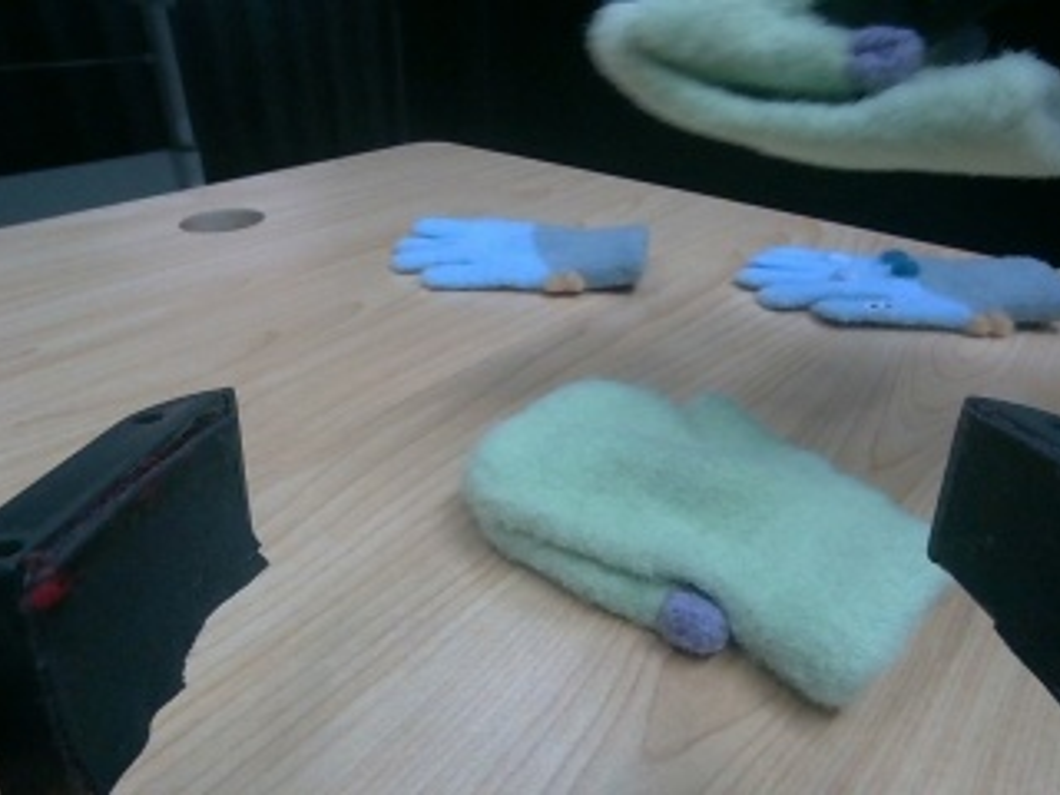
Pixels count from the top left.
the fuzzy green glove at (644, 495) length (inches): 4.2
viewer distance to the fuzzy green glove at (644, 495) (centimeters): 17.7
